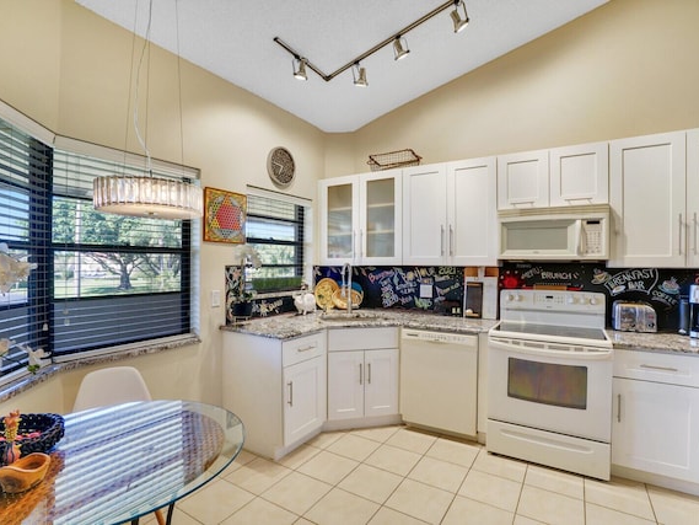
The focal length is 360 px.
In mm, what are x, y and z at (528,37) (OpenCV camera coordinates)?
(1458, -1827, 2898)

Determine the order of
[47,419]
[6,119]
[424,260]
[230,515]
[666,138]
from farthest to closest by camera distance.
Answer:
1. [424,260]
2. [666,138]
3. [230,515]
4. [6,119]
5. [47,419]

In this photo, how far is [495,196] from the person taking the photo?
282 cm

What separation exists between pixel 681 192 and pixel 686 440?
151 centimetres

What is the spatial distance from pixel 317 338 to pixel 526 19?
9.40ft

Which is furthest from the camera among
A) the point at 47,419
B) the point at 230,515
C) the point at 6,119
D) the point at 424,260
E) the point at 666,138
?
the point at 424,260

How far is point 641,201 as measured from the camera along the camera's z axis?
2.39m

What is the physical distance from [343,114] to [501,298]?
2272 millimetres

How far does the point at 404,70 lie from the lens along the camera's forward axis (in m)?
3.00

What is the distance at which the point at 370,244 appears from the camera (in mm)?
3423

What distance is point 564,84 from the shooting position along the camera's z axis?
2.84 m

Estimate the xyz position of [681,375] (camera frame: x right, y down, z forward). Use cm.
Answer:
(195, 66, 209)

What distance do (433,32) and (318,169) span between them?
5.38 ft

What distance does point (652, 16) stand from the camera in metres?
2.55

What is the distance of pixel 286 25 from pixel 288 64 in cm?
42

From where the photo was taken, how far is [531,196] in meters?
2.70

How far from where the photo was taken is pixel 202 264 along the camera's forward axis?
2.63 metres

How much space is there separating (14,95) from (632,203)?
11.6ft

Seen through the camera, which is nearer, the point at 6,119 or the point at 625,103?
the point at 6,119

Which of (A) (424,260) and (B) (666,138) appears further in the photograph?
(A) (424,260)

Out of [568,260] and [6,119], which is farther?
[568,260]

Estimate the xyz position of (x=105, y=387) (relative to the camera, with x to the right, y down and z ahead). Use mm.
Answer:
(-1241, 636, 1814)

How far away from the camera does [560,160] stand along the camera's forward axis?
260 cm
